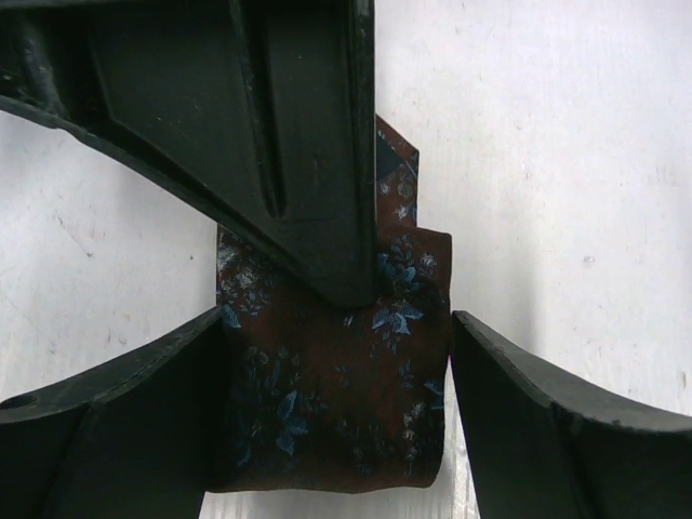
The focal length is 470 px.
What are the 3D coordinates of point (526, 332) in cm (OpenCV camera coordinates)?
(7.0, 2.8, 17.9)

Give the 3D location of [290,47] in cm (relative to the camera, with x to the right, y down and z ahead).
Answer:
(-0.9, -3.6, 8.0)

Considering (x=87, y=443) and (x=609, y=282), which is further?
(x=609, y=282)

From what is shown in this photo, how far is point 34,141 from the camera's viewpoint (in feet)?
0.629

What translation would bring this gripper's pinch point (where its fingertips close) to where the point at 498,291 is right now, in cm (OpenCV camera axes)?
(6.2, -0.6, 3.4)

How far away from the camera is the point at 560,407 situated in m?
0.072

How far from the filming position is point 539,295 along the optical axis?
0.601 ft

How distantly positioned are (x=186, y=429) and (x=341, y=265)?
52 millimetres

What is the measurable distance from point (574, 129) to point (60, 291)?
221 mm

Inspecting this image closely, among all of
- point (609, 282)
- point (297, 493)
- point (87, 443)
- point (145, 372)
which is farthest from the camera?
point (609, 282)

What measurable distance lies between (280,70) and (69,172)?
14.5 cm

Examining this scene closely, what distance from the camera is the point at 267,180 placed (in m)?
0.096

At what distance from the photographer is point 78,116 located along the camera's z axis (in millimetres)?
87

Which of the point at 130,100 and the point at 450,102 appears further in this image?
the point at 450,102

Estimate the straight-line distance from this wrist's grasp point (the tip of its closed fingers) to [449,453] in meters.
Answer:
0.067

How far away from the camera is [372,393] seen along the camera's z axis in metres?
0.118

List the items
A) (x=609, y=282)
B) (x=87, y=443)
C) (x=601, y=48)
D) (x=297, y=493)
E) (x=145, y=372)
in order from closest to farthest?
(x=87, y=443), (x=145, y=372), (x=297, y=493), (x=609, y=282), (x=601, y=48)

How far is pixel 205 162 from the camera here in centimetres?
9.4

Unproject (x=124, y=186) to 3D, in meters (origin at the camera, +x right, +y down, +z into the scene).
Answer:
(-0.088, -0.029, 0.188)

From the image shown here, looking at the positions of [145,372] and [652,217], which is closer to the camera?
[145,372]

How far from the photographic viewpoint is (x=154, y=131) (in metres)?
0.091

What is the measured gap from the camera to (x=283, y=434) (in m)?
0.119

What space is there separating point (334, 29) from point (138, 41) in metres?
0.034

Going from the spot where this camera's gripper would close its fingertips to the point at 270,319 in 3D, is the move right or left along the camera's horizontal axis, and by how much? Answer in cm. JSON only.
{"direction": "left", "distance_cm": 1.8}

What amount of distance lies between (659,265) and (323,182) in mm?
163

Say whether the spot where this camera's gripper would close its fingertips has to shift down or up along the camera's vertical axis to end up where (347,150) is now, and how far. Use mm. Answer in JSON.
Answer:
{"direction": "up", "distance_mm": 40}

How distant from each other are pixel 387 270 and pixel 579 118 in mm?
132
